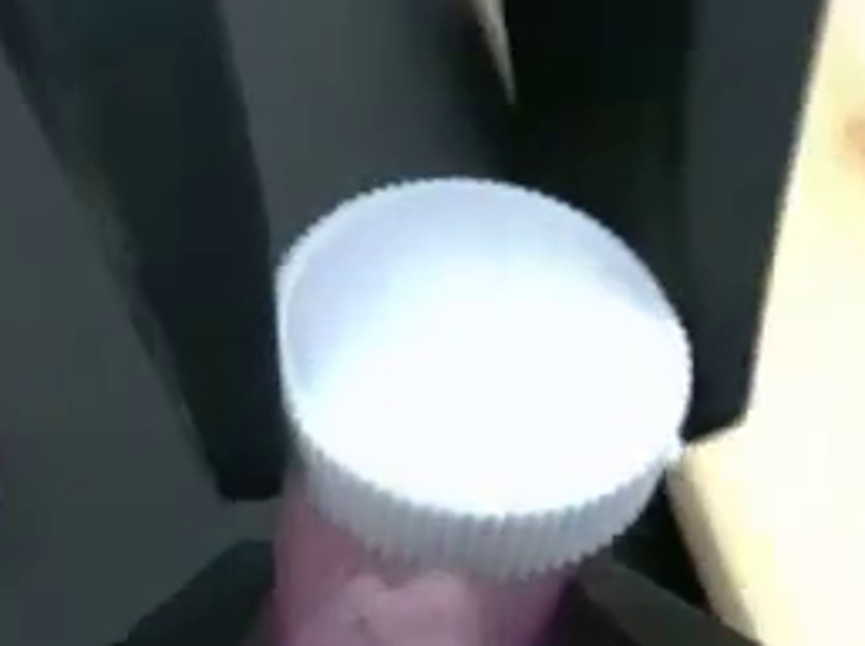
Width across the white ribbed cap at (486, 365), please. about 2.4 cm
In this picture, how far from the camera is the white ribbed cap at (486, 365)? about 6.5 cm
